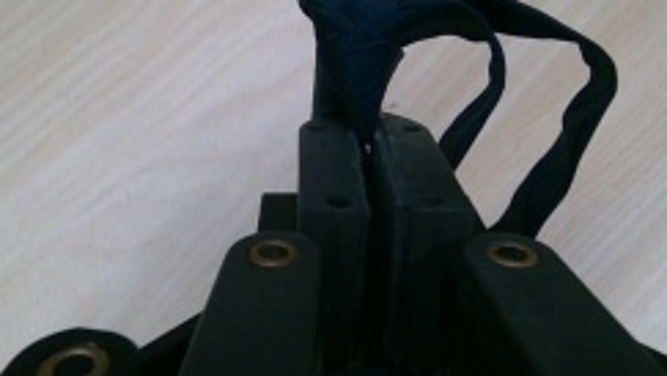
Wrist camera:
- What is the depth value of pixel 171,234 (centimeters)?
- 19.0 centimeters
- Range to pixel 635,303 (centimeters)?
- 17.9 centimeters
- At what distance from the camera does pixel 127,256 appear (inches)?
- 7.4 inches
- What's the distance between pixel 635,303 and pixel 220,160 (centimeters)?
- 13.5 centimeters
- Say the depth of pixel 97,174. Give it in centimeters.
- 19.6 centimeters
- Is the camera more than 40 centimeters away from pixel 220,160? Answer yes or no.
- no
